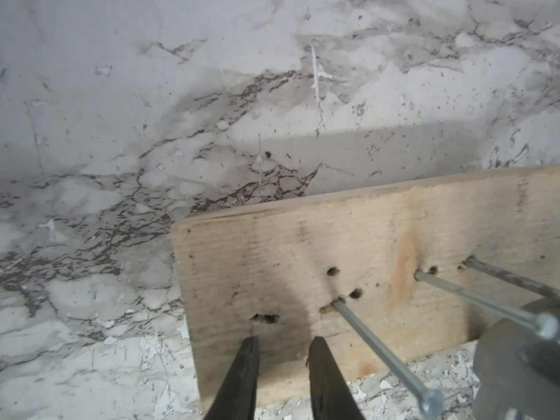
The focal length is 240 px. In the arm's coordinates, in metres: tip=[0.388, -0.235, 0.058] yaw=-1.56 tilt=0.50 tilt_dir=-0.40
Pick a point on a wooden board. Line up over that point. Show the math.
Wooden board: at (257, 257)
Going straight down, the gripper lands at: (278, 347)
Error right in the picture ≈ -0.009 m
Error up in the picture ≈ 0.035 m
Picture right, in the arm's axes = (cos(yaw), sin(yaw)) = (cos(-1.56), sin(-1.56)) = (0.011, -1.000)
Picture up, in the arm's axes = (-sin(yaw), cos(yaw)) = (1.000, 0.011)
Move = error right × picture right + error up × picture up = -0.009 × (0.011, -1.000) + 0.035 × (1.000, 0.011) = (0.035, 0.009) m
New position = tip + move = (0.388, -0.235) + (0.035, 0.009) = (0.423, -0.226) m
Distance to move = √(0.035² + 0.009²) = 0.036 m
Already lined up (within 0.02 m)? 0.036 ≥ 0.02, so no
